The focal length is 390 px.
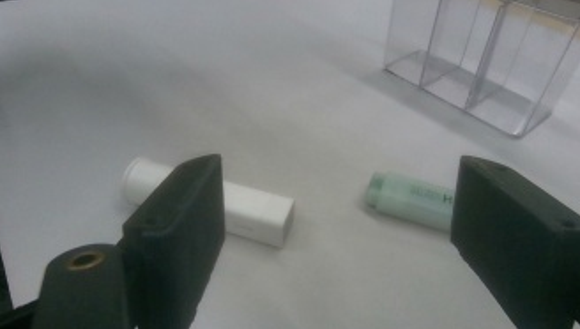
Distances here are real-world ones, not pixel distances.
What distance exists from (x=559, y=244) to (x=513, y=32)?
8.27 inches

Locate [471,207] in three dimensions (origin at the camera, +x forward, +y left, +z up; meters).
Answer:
(0.090, -0.043, -0.010)

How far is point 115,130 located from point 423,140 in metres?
0.212

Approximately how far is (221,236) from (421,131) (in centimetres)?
20.7

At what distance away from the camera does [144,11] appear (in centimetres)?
41.6

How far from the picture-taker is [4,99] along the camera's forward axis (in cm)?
29.5

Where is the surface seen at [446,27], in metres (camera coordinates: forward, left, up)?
(0.263, -0.110, 0.096)

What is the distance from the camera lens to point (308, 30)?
1.265 feet

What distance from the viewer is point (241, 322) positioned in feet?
0.560

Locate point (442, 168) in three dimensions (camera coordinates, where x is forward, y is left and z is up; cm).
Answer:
(24.1, -9.7, -0.3)

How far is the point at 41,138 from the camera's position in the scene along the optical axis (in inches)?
10.33

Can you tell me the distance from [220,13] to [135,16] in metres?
0.088

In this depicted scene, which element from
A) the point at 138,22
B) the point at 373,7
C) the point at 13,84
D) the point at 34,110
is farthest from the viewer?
the point at 373,7

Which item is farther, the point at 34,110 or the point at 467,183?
the point at 34,110

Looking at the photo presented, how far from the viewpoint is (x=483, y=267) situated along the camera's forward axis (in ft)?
0.280

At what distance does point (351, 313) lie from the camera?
0.173m

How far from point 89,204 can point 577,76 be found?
1.289 ft

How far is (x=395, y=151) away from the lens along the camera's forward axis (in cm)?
25.3

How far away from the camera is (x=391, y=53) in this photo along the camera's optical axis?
1.032 ft

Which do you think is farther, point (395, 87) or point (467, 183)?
point (395, 87)

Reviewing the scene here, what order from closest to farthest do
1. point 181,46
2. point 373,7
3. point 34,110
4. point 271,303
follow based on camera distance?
point 271,303, point 34,110, point 181,46, point 373,7

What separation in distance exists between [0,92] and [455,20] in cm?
34.2
